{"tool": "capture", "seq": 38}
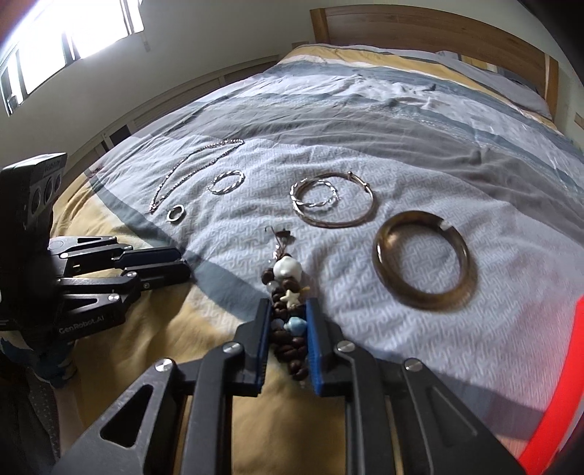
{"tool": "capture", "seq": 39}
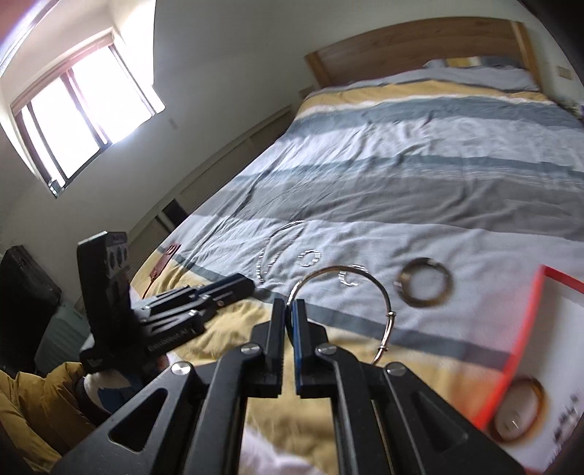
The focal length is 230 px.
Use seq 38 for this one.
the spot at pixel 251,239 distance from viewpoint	17 cm.
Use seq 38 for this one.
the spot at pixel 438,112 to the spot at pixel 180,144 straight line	50 cm.
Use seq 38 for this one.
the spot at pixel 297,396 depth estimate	9 cm.
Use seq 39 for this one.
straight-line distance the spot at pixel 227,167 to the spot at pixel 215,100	56 cm.
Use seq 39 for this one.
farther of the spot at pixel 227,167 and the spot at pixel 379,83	The spot at pixel 227,167.
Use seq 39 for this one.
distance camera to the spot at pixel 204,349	35 cm.
